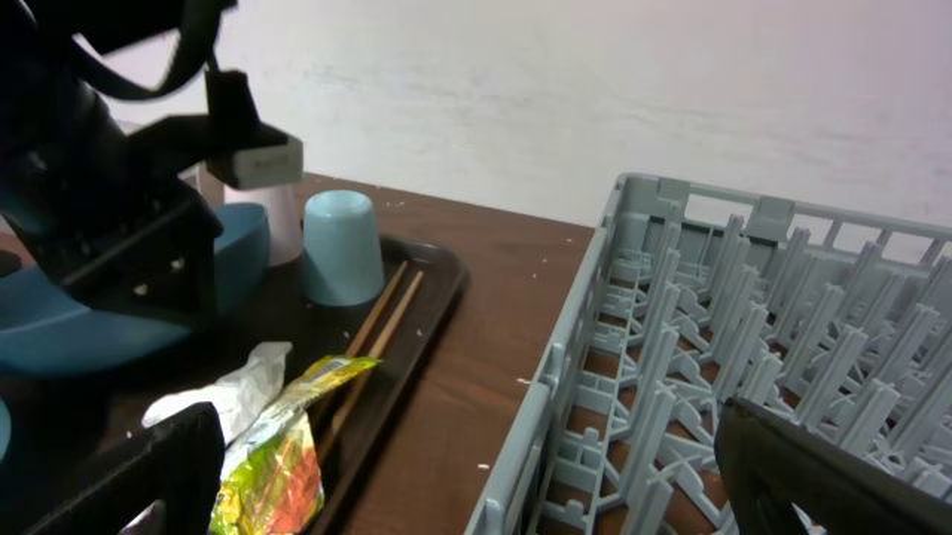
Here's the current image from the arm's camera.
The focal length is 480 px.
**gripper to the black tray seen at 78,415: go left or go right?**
left

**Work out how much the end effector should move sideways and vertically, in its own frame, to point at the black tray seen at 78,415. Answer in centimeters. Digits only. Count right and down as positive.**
[-25.0, 14.1]

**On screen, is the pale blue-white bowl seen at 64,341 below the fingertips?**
no

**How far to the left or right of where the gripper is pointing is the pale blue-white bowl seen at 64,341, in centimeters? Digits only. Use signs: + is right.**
-23.7

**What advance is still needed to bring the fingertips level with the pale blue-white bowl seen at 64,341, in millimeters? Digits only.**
160

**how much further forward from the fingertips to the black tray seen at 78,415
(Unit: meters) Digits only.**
0.162

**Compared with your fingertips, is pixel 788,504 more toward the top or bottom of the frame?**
bottom

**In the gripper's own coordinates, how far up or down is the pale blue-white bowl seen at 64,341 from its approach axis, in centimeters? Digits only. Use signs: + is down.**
8.4

